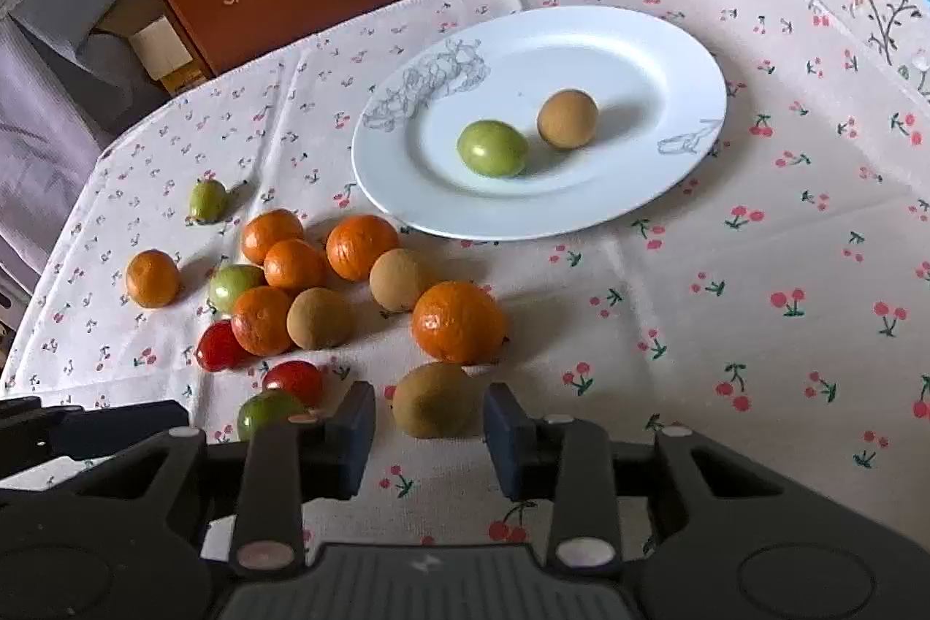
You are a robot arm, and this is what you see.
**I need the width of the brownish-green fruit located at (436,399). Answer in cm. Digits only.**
2.8

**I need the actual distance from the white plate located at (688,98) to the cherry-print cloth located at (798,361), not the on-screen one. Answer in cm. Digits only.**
14.7

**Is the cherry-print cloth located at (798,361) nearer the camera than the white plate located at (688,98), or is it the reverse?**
cherry-print cloth

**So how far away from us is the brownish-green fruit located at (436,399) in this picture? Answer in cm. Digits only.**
18.0

